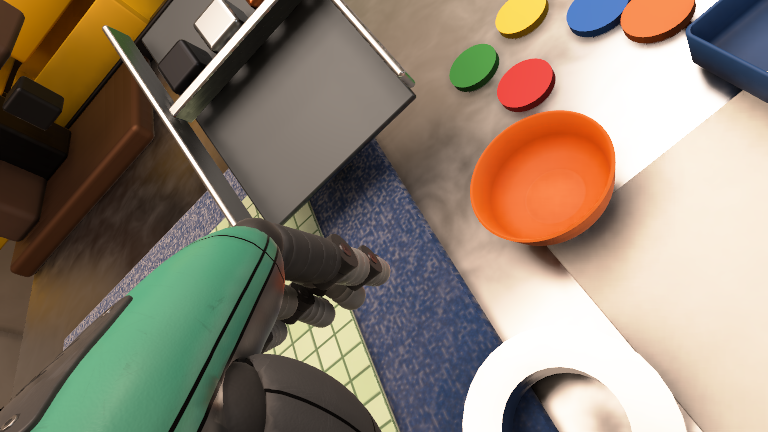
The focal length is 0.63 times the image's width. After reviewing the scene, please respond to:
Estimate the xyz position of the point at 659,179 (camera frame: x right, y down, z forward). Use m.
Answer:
(0.196, -0.026, 0.347)

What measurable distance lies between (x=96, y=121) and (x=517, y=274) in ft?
3.688

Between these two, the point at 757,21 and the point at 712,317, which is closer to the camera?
the point at 712,317

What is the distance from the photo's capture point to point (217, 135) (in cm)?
53.1

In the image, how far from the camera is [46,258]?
3.595 feet

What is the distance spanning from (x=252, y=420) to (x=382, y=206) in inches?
16.15

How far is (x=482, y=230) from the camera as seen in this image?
1.395ft

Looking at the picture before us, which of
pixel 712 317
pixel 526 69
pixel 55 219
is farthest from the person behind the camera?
pixel 55 219

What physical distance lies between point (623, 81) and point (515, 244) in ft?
0.529

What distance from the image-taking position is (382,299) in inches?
17.56

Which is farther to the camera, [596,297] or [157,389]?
[596,297]

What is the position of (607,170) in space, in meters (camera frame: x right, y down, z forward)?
(0.164, -0.033, 0.357)

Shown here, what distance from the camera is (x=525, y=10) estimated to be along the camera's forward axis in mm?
493

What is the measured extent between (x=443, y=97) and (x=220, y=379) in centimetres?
47.4

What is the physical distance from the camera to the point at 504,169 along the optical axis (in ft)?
1.349

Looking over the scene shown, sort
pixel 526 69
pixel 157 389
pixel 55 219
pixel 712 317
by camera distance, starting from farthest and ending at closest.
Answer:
pixel 55 219 → pixel 526 69 → pixel 712 317 → pixel 157 389

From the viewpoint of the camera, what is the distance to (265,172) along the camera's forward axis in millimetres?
506

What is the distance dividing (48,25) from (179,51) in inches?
43.61

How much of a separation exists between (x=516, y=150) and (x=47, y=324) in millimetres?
974

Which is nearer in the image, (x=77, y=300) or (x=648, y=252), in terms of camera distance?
(x=648, y=252)

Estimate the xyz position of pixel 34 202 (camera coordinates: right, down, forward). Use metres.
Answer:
(-0.791, -0.031, 1.102)

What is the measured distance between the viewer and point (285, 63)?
0.504m

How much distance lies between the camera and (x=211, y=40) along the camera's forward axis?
485 millimetres
